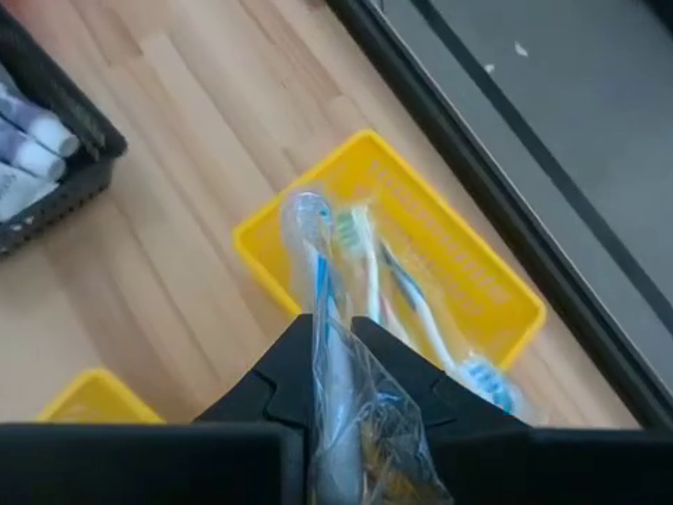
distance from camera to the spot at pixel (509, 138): 146.0cm
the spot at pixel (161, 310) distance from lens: 26.6cm
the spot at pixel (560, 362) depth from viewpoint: 33.0cm
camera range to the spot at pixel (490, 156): 35.1cm
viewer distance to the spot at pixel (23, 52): 25.6cm
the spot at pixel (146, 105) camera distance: 30.4cm
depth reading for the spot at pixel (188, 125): 30.9cm
